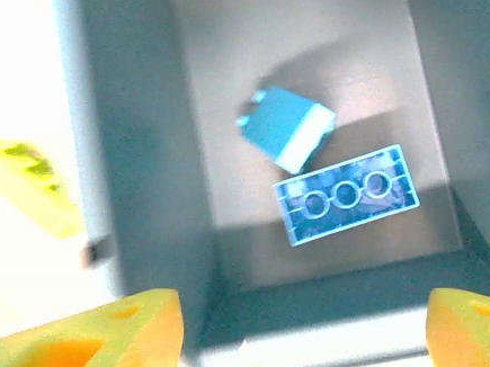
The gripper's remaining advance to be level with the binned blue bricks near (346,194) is twelve centimetres.
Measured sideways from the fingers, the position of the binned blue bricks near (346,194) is two centimetres right.
